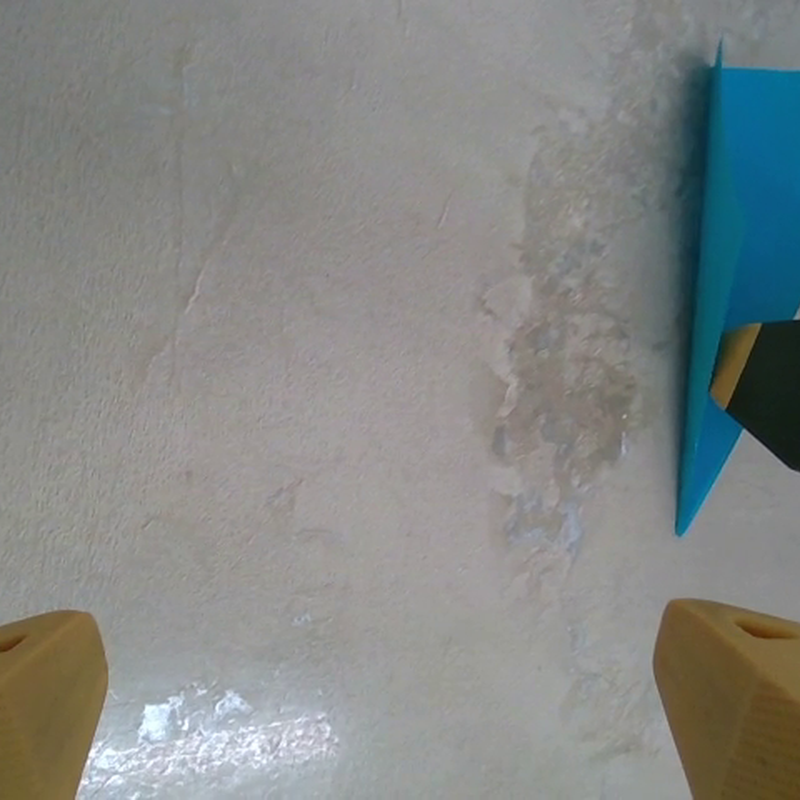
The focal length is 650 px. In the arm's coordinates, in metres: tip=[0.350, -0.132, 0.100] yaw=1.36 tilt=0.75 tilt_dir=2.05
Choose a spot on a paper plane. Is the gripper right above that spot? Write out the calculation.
Paper plane: pixel (765, 182)
Where the gripper would land: (177, 529)
Offset right in the picture: about 0.243 m
Offset up in the picture: about 0.126 m
Picture right, in the arm's axes = (cos(yaw), sin(yaw)) = (cos(1.36), sin(1.36)) = (0.209, 0.978)
Picture up, in the arm's axes = (-sin(yaw), cos(yaw)) = (-0.978, 0.209)
Move = offset right * picture right + offset up * picture up = 0.243 * (0.209, 0.978) + 0.126 * (-0.978, 0.209) = (-0.072, 0.264) m
Goal = tip + move = (0.350, -0.132) + (-0.072, 0.264) = (0.278, 0.132) m
Length of the move = sqrt((-0.072)^2 + 0.264^2) = 0.274 m
Lined up (within 0.02 m)? 0.274 >= 0.02, so no
